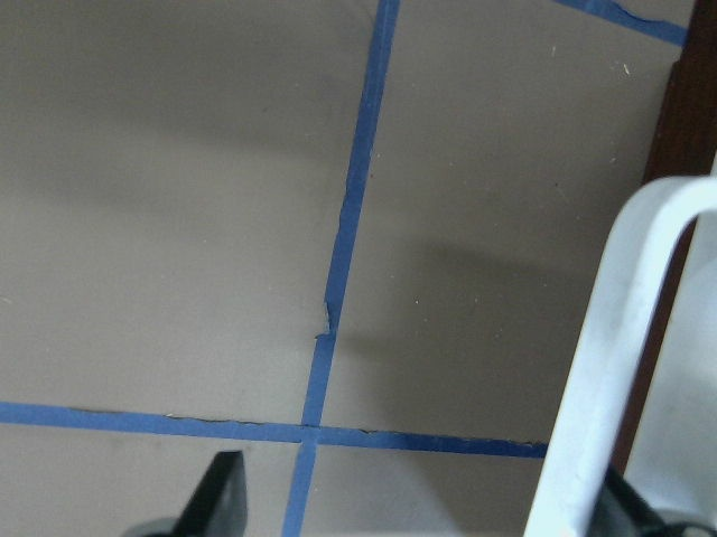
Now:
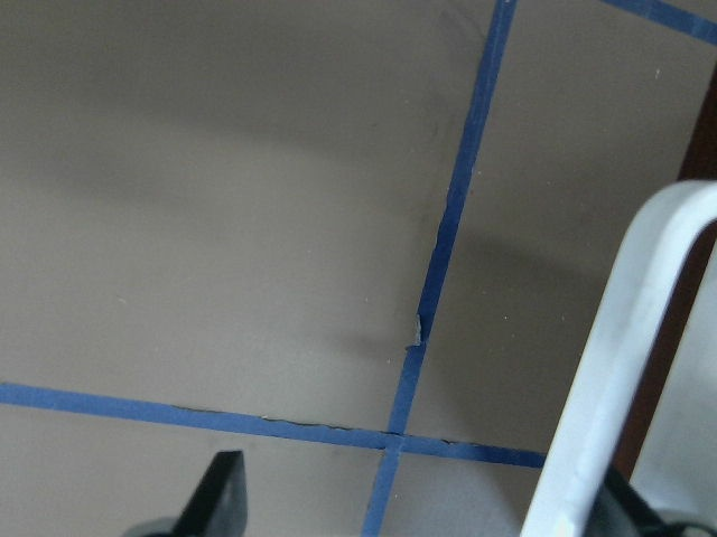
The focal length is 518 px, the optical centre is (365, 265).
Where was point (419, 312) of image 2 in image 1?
[326, 300]
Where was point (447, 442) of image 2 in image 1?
[365, 432]
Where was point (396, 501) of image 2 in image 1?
[316, 495]
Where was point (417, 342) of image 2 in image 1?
[326, 331]
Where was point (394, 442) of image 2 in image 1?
[310, 435]
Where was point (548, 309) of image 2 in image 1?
[460, 291]
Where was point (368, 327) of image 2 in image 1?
[273, 317]
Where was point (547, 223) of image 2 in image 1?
[452, 204]
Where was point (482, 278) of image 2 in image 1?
[389, 262]
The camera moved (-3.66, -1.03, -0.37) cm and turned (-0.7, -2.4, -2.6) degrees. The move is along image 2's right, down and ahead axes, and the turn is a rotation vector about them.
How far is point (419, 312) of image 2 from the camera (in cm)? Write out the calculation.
In image 1: (326, 300)
Lens distortion: small
With the camera's turn undone = (326, 300) rotated by (0.7, 2.4, 2.6) degrees = (346, 292)
Parallax in x = 346 - 419 = -73 px
Pixels from centre = 346 - 365 = -19 px
Depth = (focal length * move right - pixels from centre * move ahead) / parallax = (518 * (-3.66) - (-19) * (-0.37)) / (-73) = (-1895.88 - 7.03) / (-73) = -1902.91 / (-73) = 26.1 cm
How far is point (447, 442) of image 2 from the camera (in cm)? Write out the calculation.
In image 1: (365, 432)
Lens distortion: small
With the camera's turn undone = (365, 432) rotated by (0.7, 2.4, 2.6) degrees = (379, 425)
Parallax in x = 379 - 447 = -68 px
Pixels from centre = 379 - 365 = 14 px
Depth = (focal length * move right - pixels from centre * move ahead) / parallax = (518 * (-3.66) - 14 * (-0.37)) / (-68) = (-1895.88 - (-5.18)) / (-68) = -1890.7 / (-68) = 27.8 cm
